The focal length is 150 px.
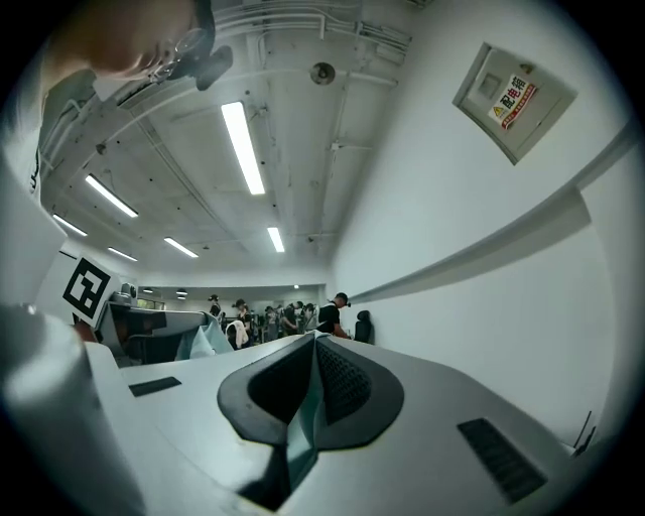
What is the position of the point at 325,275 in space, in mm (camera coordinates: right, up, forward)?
(145, -553, 4871)

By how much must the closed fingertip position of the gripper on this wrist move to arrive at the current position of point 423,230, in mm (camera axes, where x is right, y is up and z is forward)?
(771, 262, 887)

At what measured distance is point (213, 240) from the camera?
4017 mm

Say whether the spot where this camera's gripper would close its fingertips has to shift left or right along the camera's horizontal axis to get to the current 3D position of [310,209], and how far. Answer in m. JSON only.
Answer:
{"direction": "left", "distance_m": 0.194}

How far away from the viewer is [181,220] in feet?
9.806

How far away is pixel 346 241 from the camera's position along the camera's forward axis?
2991 mm

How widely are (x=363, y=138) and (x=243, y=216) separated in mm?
2844

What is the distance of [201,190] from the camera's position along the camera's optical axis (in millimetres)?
2277

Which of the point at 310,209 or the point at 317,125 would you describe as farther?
the point at 310,209

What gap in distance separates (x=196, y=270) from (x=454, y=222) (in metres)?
6.334

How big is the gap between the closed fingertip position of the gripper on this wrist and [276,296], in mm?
5215

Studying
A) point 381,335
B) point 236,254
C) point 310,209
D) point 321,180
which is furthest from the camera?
point 236,254

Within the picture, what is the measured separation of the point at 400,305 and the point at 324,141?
2250 mm

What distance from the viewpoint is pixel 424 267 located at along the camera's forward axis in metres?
0.995

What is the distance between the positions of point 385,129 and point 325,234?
99.78 inches

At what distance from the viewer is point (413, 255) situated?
112.2 cm

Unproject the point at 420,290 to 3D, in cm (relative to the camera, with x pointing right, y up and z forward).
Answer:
(89.4, -28.8, 120.2)

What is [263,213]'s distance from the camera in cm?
315.0

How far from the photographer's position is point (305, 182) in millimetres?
2446

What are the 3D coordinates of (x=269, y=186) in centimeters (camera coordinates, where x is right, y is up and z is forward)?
(-89.5, 126.1, 246.7)

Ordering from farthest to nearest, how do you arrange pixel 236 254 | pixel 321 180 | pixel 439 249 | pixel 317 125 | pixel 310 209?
pixel 236 254 > pixel 310 209 > pixel 321 180 > pixel 317 125 > pixel 439 249

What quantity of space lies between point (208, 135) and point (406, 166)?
2.384m

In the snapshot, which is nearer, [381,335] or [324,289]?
[381,335]

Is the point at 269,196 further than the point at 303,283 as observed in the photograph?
No

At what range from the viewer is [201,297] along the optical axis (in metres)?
4.640

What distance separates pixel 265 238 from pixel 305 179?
2334mm

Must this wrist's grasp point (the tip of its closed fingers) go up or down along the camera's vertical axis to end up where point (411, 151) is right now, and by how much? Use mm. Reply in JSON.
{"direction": "up", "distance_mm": 923}
